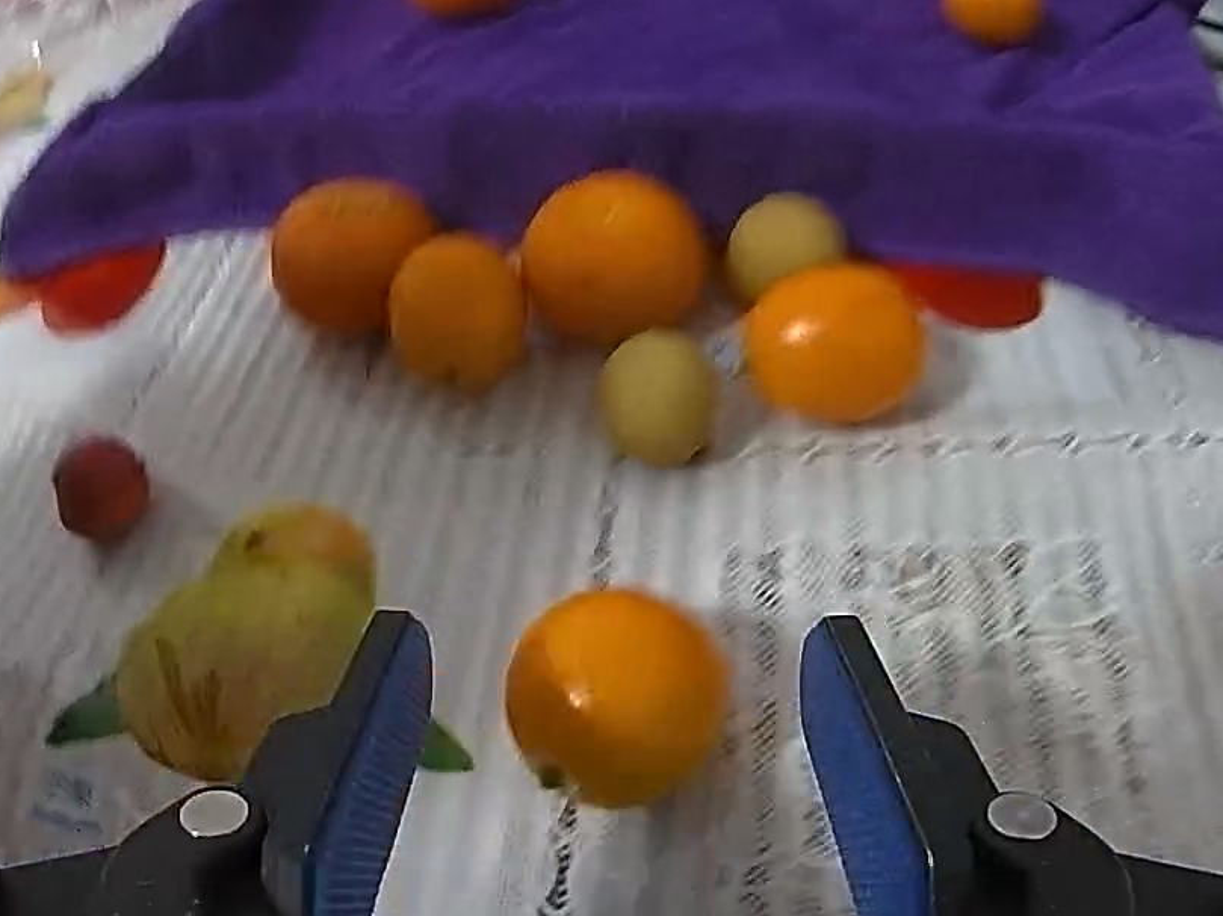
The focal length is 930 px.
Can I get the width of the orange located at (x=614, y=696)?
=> 3.0 cm
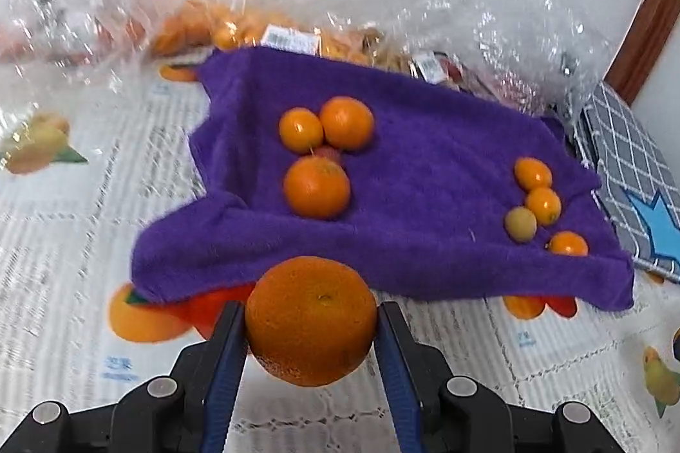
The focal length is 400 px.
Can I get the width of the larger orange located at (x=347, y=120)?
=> 4.1 cm
